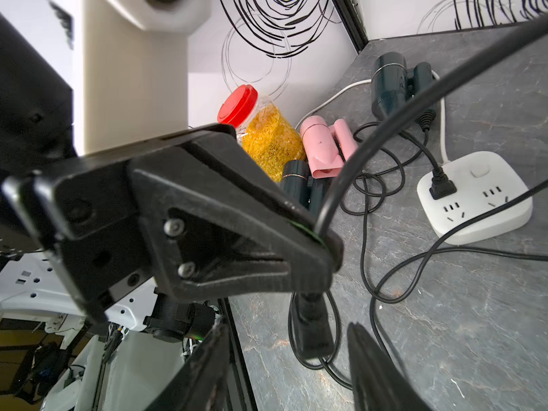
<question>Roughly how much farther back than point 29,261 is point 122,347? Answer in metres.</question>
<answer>Point 122,347 is 0.432 m farther back.</answer>
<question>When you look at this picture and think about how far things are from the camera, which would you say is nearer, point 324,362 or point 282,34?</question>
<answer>Looks like point 324,362.</answer>
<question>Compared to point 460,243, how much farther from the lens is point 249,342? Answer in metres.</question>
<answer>Roughly 0.163 m farther from the camera.</answer>
